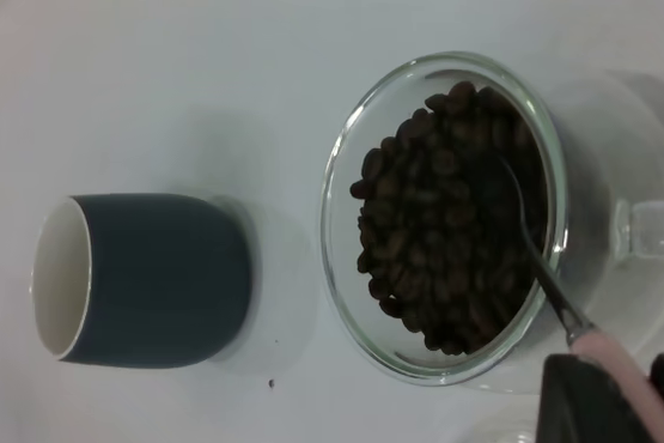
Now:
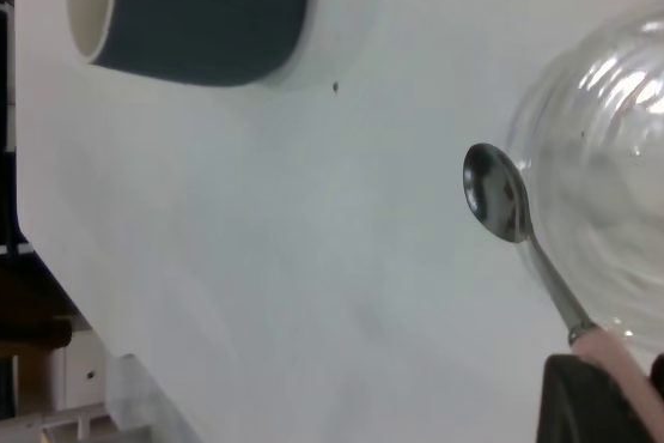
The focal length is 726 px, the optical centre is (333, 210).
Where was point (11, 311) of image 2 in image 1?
out of view
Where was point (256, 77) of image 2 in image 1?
[204, 354]
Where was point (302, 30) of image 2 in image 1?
[248, 322]
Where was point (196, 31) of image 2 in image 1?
[159, 333]
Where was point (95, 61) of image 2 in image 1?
[63, 358]
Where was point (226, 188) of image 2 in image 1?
[165, 437]
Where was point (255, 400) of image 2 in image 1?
out of view
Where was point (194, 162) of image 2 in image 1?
[134, 402]
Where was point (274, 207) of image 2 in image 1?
out of view
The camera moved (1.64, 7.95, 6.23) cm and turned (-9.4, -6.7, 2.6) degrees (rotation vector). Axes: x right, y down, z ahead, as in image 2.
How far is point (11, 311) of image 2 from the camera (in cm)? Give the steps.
Match in image 1: out of view, so can't triangulate
Estimated depth ≈ 191.3 cm
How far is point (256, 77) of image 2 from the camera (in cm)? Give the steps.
Match in image 1: (204, 354)
Lens distortion: small
Without the rotation = (204, 354) rotated by (9.4, 6.7, -2.6) degrees = (296, 235)
Parallax in y = 235 - 77 = 158 px
Pixels from centre = 235 - 210 = 25 px
Depth = (focal length · move down - pixels from centre · move ahead) / parallax = (726 · 7.95 - 25 · 6.23) / 158 = (5771.7 - 155.75) / 158 = 5615.95 / 158 = 35.5 cm
